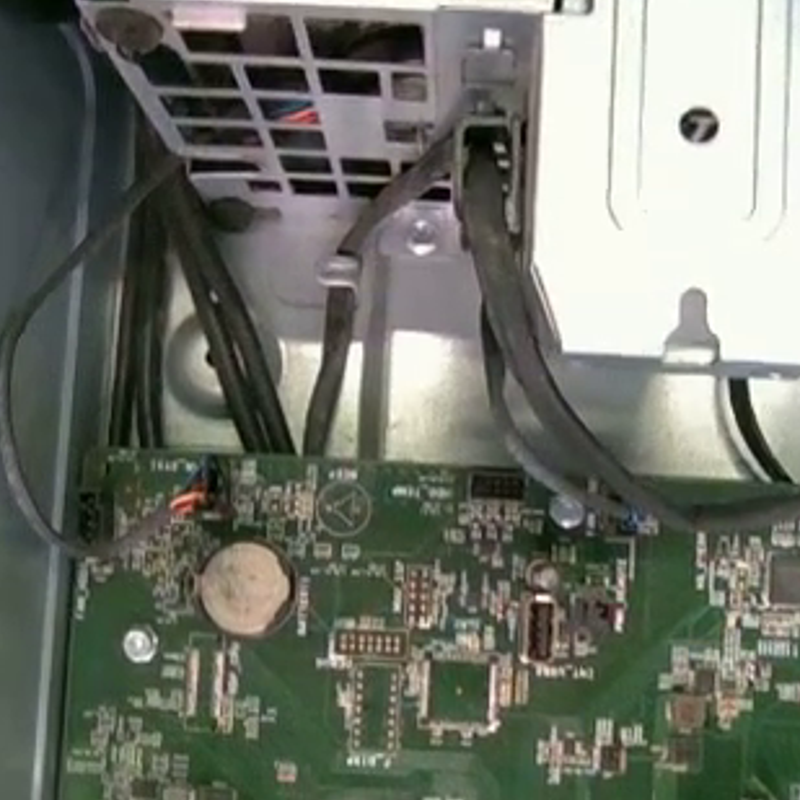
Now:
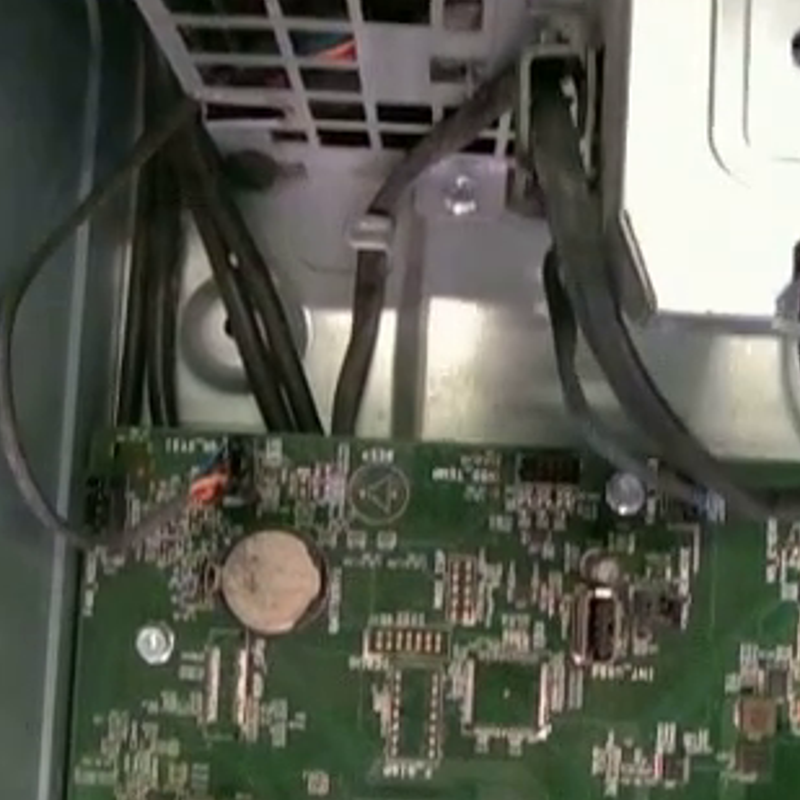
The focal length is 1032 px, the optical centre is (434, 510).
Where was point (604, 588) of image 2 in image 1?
[544, 594]
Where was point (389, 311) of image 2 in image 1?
[356, 343]
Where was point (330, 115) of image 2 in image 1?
[299, 168]
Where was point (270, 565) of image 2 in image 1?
[244, 574]
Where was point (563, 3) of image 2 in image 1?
[496, 79]
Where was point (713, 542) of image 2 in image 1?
[647, 553]
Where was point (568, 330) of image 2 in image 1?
[497, 364]
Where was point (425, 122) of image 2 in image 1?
[385, 175]
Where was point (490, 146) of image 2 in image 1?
[445, 194]
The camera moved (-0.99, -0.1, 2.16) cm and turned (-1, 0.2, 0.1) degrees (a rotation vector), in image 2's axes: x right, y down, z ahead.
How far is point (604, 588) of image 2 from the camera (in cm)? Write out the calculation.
Match in image 1: (544, 594)
Lens distortion: small
With the camera's turn undone = (544, 594) rotated by (1, -0.2, -0.1) degrees = (540, 576)
Parallax in x = 540 - 604 = -64 px
Pixels from centre = 540 - 434 = 106 px
Depth = (focal length × move right - pixels from centre × move ahead) / parallax = (1032 × (-0.99) - 106 × 2.16) / (-64) = (-1021.68 - 228.96) / (-64) = -1250.64 / (-64) = 19.5 cm
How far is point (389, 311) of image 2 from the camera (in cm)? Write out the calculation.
Match in image 1: (356, 343)
Lens distortion: small
With the camera's turn undone = (356, 343) rotated by (1, -0.2, -0.1) degrees = (352, 325)
Parallax in x = 352 - 389 = -37 px
Pixels from centre = 352 - 434 = -82 px
Depth = (focal length × move right - pixels from centre × move ahead) / parallax = (1032 × (-0.99) - (-82) × 2.16) / (-37) = (-1021.68 - (-177.12)) / (-37) = -844.56 / (-37) = 22.8 cm
